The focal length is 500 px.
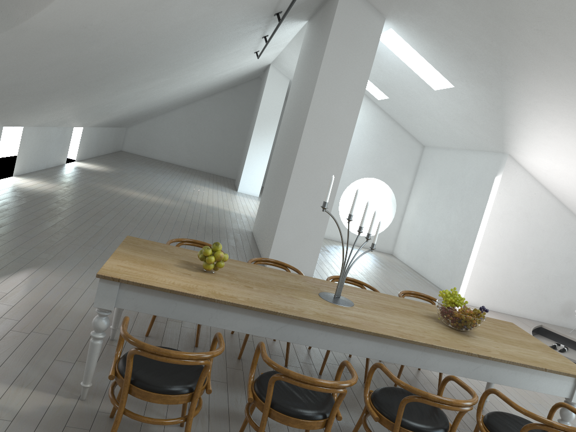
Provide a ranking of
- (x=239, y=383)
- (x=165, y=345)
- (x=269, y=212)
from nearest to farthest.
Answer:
1. (x=239, y=383)
2. (x=165, y=345)
3. (x=269, y=212)

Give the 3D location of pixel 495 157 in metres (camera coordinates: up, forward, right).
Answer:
(0.74, 8.53, 3.55)

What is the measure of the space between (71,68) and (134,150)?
1389cm

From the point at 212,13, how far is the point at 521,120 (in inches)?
169

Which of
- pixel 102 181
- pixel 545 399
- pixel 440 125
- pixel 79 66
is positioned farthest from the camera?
pixel 102 181

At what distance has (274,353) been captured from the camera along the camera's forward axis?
436 cm

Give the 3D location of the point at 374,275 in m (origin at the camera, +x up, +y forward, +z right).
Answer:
(-1.31, 8.75, 1.52)

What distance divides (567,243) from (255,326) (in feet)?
24.5

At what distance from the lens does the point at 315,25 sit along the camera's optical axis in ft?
27.2

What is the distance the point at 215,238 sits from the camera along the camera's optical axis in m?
8.26

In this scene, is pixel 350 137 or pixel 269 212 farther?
pixel 269 212

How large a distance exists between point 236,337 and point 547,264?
6.39m

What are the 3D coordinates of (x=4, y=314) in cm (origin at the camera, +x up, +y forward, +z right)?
(-85, 374, -213)

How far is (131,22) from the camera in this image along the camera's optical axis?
4800mm

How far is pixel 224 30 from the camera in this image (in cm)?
707

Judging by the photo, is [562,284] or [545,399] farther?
[562,284]

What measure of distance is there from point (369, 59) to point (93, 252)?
4.42 meters

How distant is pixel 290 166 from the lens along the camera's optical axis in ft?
23.9

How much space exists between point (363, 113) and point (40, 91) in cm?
682

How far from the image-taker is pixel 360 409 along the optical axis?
3768mm

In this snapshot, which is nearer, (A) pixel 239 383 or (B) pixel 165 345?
(A) pixel 239 383

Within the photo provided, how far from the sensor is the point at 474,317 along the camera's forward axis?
3.51 metres

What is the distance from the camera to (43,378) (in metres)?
3.06
